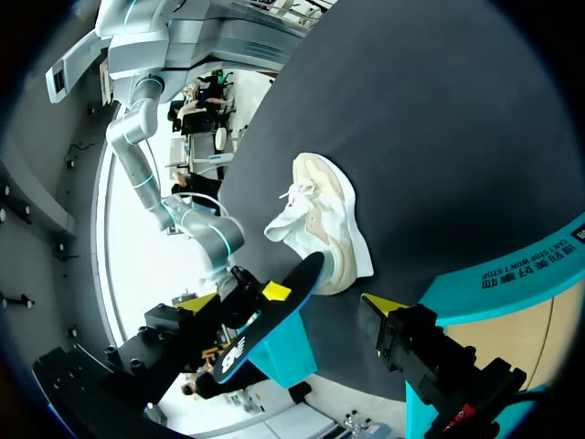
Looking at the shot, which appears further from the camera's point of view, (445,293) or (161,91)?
(161,91)

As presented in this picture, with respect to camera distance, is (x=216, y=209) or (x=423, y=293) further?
(x=216, y=209)

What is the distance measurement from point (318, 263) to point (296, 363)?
1.402ft

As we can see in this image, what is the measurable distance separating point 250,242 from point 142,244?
2875 mm

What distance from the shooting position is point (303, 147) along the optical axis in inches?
17.80

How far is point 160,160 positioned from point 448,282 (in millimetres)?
4235

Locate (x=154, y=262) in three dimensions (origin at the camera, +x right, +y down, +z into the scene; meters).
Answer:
(-2.238, 0.618, 2.547)

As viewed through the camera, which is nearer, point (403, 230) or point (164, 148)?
point (403, 230)

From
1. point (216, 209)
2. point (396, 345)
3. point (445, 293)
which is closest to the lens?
point (396, 345)

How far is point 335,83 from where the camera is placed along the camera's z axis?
12.97 inches

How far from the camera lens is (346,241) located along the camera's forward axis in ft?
1.026

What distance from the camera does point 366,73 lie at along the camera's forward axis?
26.3cm

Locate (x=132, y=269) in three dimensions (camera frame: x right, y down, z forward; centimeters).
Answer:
(-257.9, 73.7, 231.6)

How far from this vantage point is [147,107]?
1.343 ft

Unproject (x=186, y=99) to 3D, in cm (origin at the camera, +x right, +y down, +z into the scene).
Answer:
(-236.6, -284.6, 325.2)

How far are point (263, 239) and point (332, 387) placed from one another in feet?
7.091

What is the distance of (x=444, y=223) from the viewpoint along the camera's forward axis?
21.4cm

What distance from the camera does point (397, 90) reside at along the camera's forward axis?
0.752ft

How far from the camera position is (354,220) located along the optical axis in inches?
13.66

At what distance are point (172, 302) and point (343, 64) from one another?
318.9 cm

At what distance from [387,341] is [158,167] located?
13.458 feet

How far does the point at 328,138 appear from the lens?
0.381 m

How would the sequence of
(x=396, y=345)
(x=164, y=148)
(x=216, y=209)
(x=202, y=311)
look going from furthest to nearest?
(x=164, y=148), (x=216, y=209), (x=202, y=311), (x=396, y=345)
